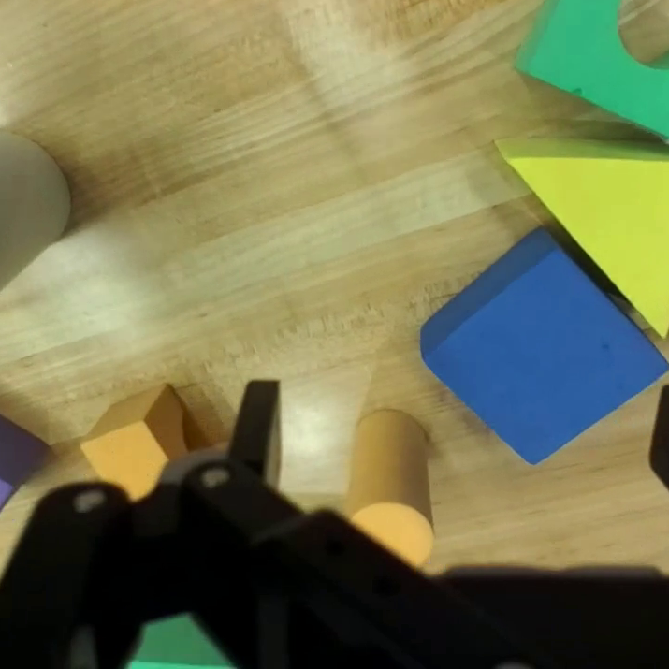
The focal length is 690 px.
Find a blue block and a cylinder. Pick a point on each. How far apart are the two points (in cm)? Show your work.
Blue block: pixel (534, 349), depth ≈ 28.7 cm
Cylinder: pixel (389, 506), depth ≈ 28.0 cm
Offset in the image plane ≈ 8.8 cm
Depth offset = 28.7 - 28.0 = 0.7 cm
Distance = √(offset in the image plane² + depth offset²) = √(8.8² + 0.7²) = 8.8 cm
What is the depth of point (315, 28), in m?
0.281
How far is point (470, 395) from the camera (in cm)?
29.9
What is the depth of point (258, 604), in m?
0.096
